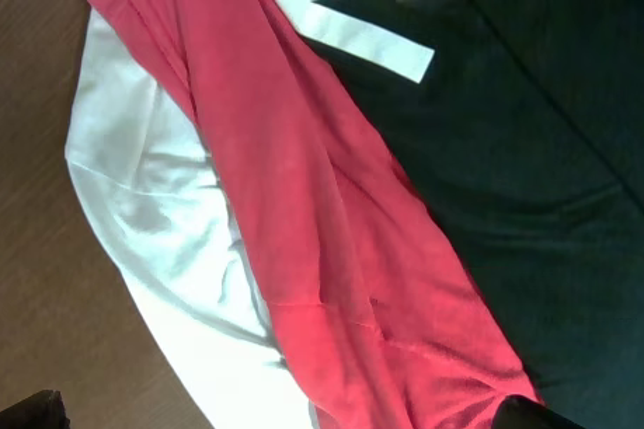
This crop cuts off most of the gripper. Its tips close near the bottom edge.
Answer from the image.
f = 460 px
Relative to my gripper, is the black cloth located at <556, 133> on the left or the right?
right

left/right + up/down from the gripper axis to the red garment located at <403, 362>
6.1 cm to the right / 7.3 cm down

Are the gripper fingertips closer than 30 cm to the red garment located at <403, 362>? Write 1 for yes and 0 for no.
1

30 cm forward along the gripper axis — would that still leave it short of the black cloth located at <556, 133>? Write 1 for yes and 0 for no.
0

